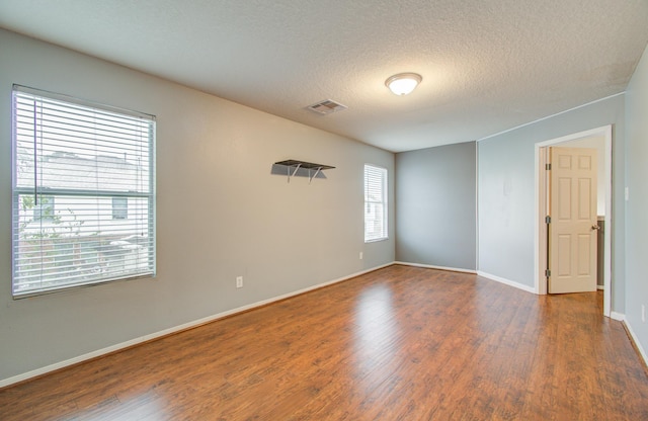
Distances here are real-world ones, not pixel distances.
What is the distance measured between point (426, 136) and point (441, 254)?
7.78 ft

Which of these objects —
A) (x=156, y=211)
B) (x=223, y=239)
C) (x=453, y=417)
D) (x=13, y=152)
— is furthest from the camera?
(x=223, y=239)

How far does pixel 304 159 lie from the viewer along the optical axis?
4.19 metres

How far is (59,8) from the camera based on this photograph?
180 cm

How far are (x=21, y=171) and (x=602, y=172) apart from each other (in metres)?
7.13

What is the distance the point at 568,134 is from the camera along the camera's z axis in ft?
12.0

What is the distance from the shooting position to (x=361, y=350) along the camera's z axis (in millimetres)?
2473

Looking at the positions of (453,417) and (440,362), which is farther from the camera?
(440,362)

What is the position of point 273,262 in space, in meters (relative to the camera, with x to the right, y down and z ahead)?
(-0.66, 0.68, 3.77)

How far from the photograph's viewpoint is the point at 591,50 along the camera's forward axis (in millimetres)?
2264

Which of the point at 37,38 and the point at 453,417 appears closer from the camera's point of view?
the point at 453,417

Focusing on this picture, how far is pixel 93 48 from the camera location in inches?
87.7

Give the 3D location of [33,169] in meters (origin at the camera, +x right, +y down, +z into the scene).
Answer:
(-2.12, -0.30, 2.10)

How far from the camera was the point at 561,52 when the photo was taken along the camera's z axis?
229cm

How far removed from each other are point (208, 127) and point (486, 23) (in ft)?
8.65

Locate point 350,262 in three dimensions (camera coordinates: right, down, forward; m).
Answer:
(0.47, 0.91, 5.05)

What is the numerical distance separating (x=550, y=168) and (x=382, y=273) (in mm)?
3066

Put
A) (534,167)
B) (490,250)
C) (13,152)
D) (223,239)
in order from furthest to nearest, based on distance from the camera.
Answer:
(490,250) → (534,167) → (223,239) → (13,152)

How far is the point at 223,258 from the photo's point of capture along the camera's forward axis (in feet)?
10.6

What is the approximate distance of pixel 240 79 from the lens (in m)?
2.77

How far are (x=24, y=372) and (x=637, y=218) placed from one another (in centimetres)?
504

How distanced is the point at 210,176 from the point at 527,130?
4.43 metres

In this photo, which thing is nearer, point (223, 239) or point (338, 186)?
point (223, 239)
